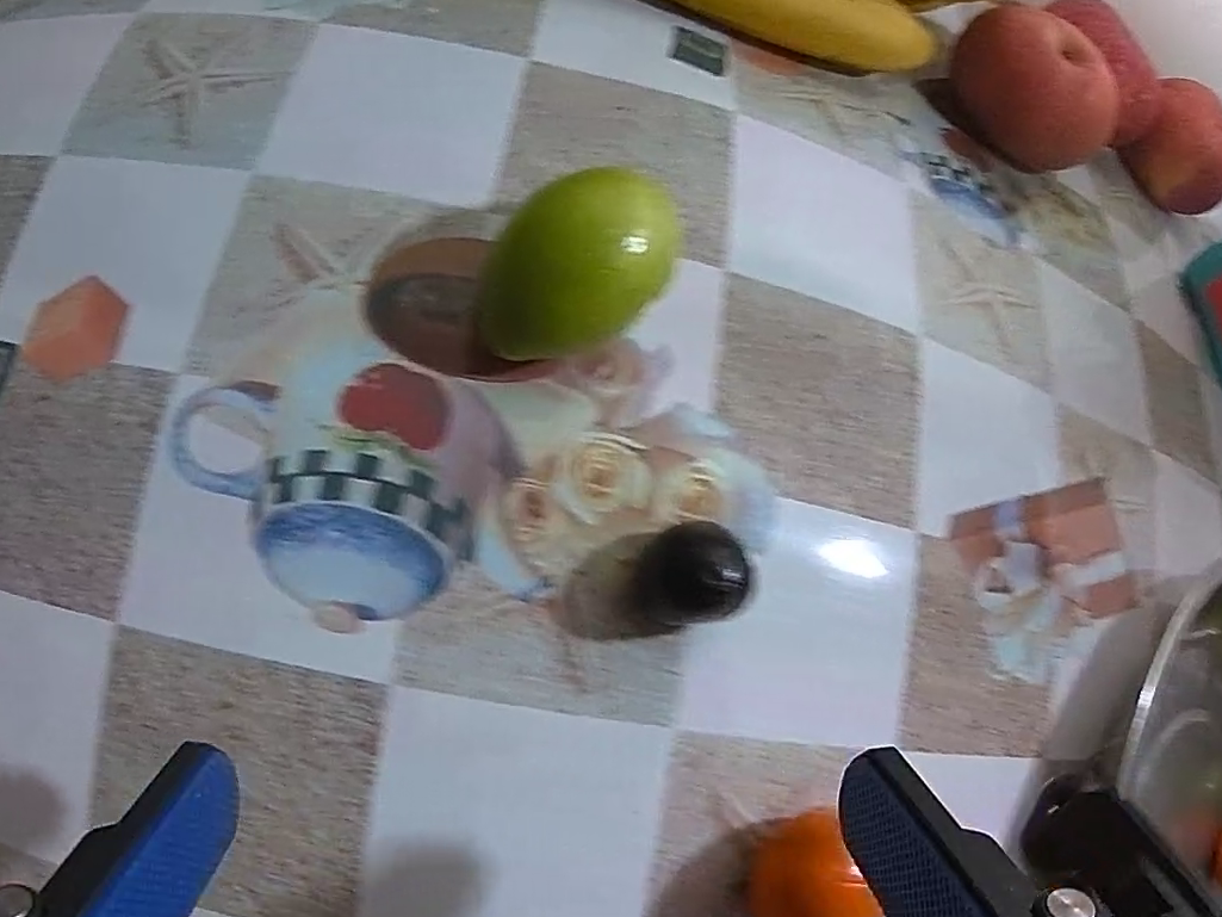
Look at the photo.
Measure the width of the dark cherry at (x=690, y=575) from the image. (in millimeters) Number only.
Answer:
26
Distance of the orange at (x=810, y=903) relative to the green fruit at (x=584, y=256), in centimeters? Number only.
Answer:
14.9
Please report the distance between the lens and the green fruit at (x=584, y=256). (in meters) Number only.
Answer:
0.149
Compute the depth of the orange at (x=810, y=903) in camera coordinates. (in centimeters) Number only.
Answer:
13.8
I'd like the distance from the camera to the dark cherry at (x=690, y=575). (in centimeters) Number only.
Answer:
15.4
